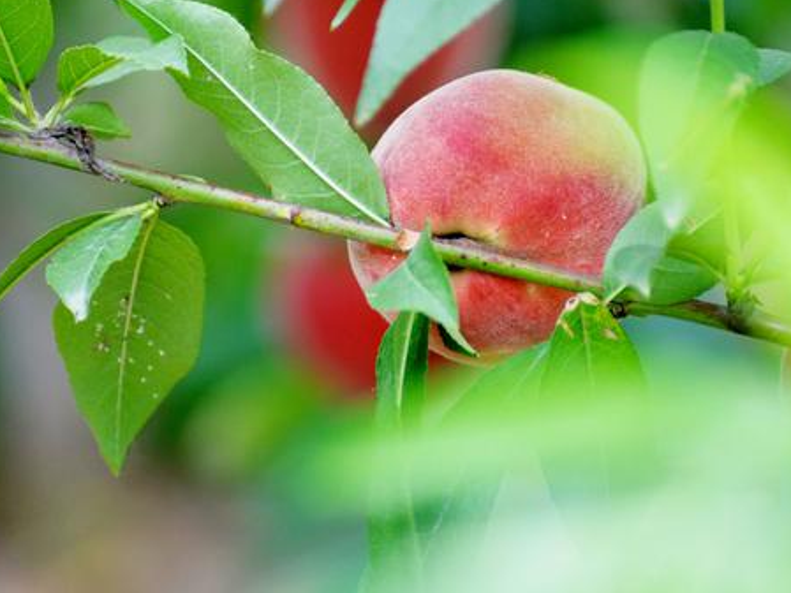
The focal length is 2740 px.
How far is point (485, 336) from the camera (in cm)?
62.3
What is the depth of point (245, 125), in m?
0.607
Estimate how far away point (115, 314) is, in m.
0.644
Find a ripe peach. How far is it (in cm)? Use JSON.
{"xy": [508, 194], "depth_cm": 61.5}
